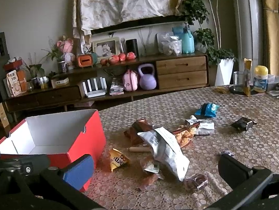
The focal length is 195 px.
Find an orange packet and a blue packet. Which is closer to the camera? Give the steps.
Orange packet: at (119, 159), depth ≈ 44.2 cm
Blue packet: at (207, 110), depth ≈ 61.7 cm
Comparison: 44.2 < 61.7
Answer: orange packet
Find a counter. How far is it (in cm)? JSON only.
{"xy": [274, 118], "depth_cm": 55.3}
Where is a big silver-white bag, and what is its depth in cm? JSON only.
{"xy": [167, 146], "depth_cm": 39.7}
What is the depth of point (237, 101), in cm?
71.4
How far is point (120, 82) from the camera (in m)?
2.052
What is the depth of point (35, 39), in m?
2.032
